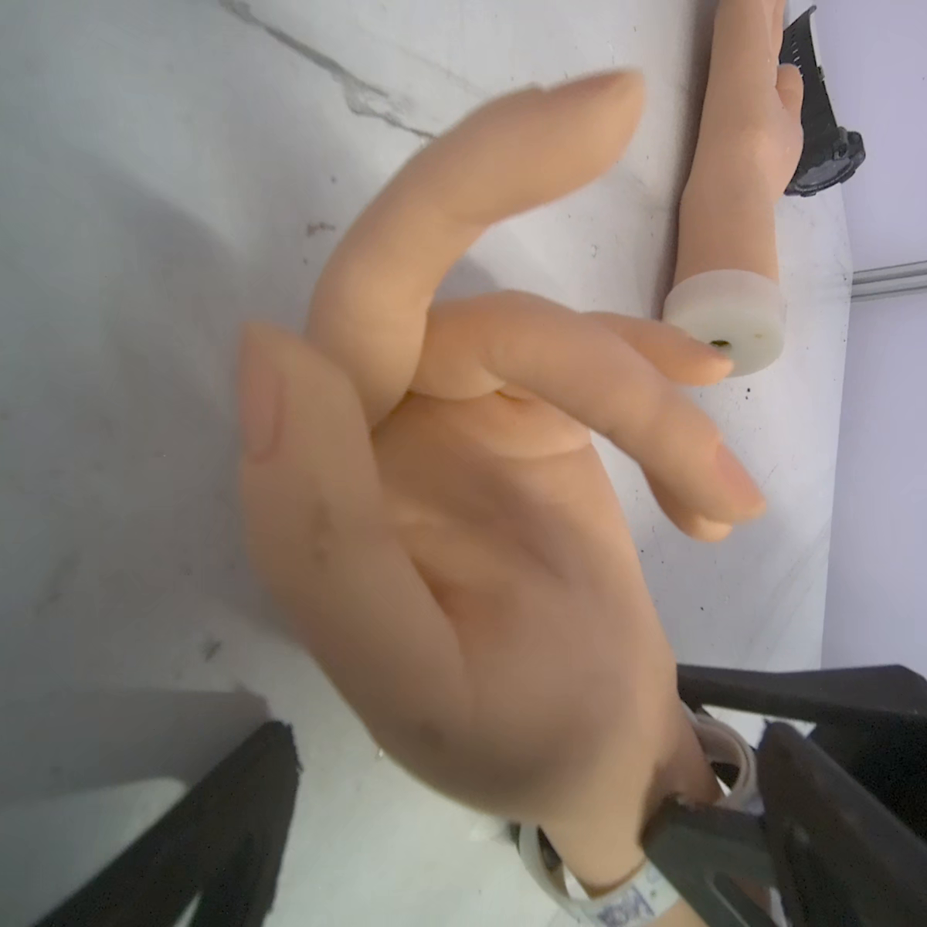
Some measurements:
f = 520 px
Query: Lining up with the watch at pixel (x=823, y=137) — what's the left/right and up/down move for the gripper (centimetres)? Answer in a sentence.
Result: Before approaching the watch at pixel (x=823, y=137), the arm must first move 19.6 cm to the right and 11.0 cm up.
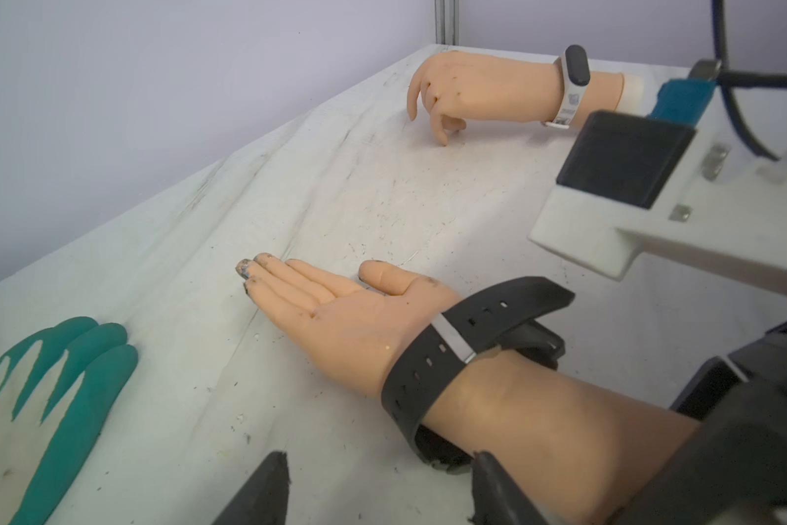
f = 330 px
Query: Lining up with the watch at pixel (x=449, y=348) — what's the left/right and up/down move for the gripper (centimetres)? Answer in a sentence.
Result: Before approaching the watch at pixel (x=449, y=348), the arm must first move 2.5 cm to the right and 1.0 cm up.
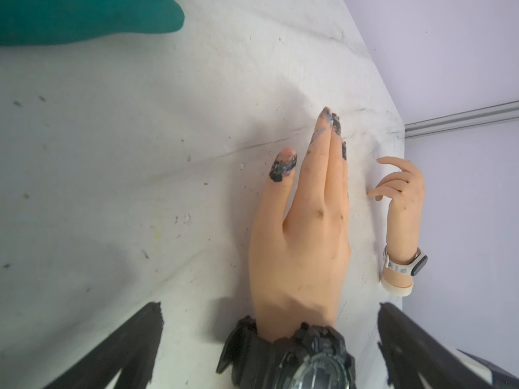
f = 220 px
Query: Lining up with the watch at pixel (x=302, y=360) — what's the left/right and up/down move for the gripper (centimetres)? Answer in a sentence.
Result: Before approaching the watch at pixel (x=302, y=360), the arm must first move 1.6 cm to the right and 3.9 cm down.
